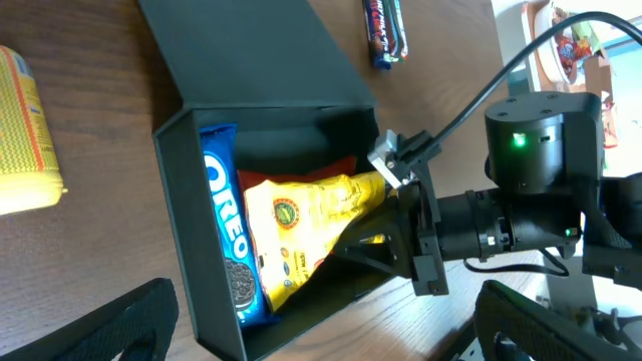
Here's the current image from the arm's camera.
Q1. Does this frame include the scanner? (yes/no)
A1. No.

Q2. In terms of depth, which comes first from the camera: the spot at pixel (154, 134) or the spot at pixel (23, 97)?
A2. The spot at pixel (23, 97).

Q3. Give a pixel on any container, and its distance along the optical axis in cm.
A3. (186, 202), 24.6 cm

